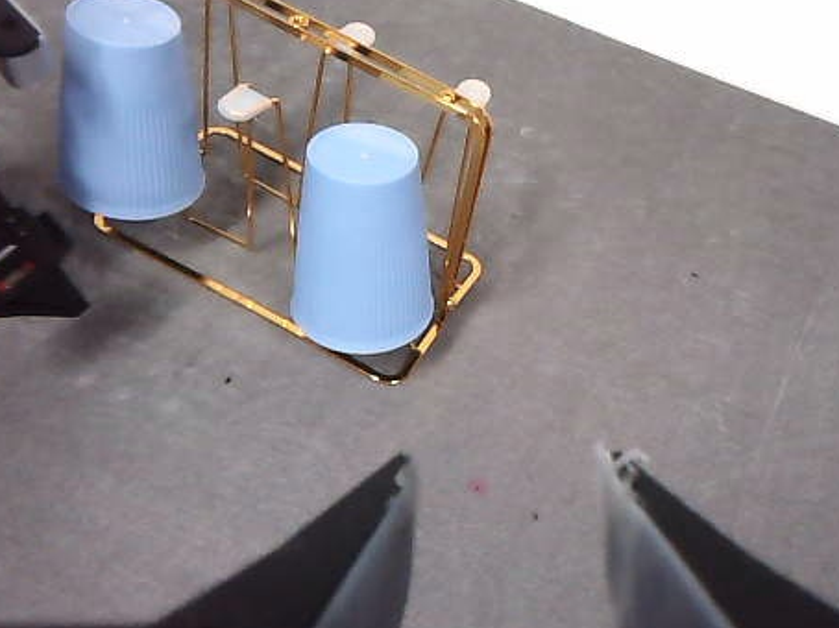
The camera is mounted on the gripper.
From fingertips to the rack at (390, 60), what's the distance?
Approx. 13.1 inches

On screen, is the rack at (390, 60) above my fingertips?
Yes

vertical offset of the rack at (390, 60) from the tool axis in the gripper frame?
Up by 1.5 inches

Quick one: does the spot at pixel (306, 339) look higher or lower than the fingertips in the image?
Higher

